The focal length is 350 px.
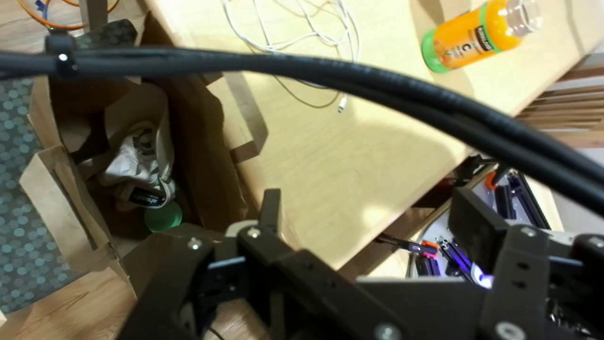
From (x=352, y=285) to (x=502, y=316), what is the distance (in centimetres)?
3.2

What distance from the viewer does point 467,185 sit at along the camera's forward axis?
30.85 inches

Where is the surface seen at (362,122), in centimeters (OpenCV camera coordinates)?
(10.0, -8.2, 58.8)

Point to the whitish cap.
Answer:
(137, 162)

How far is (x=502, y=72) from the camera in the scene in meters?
0.797

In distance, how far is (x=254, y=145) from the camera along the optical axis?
1.593 feet

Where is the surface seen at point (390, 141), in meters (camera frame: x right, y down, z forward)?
(0.155, -0.052, 0.617)

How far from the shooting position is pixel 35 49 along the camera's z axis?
3.295 feet

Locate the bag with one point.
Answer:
[207, 156]

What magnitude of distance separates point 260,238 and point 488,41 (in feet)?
1.934

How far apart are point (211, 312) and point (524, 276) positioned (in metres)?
0.092

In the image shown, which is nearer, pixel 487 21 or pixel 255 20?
pixel 255 20

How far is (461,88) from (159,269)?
0.747m

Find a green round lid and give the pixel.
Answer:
(162,217)

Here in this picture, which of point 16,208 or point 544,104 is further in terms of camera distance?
point 544,104

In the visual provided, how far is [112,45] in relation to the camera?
683 mm

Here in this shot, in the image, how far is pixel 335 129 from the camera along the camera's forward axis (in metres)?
0.560

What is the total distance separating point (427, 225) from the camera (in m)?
0.712

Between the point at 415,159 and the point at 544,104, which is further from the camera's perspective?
the point at 544,104

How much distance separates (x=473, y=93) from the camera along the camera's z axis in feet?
2.420
